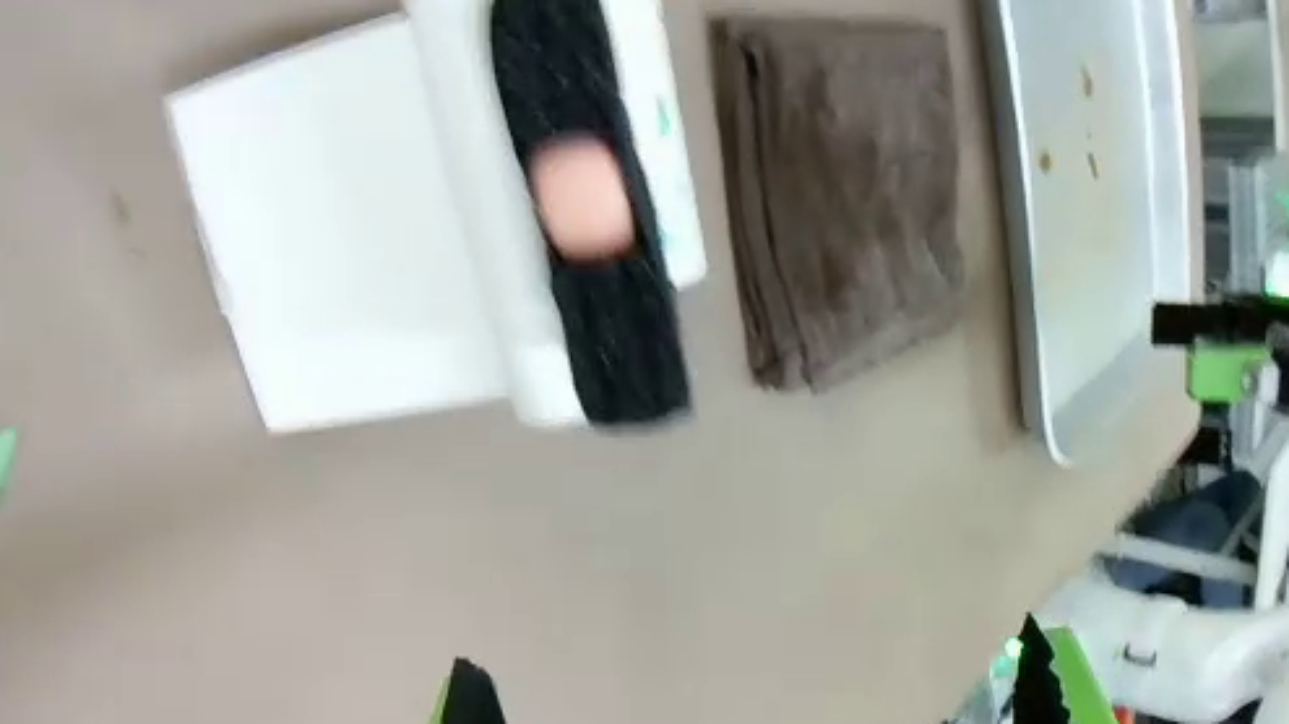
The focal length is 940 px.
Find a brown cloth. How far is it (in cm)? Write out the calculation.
Position in the image: (834, 110)
Edge pixels: (825, 20), (864, 367)
Size in pixels = √((864 − 825)² + (367 − 20)²) = 349 px
Actual size ≈ 16.5 cm
Depth = focal length × actual size ÷ size in pixels = 940 × 16.5 ÷ 349 = 44.4 cm
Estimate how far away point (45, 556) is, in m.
0.210
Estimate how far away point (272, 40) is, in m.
0.236
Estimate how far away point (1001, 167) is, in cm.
54.3
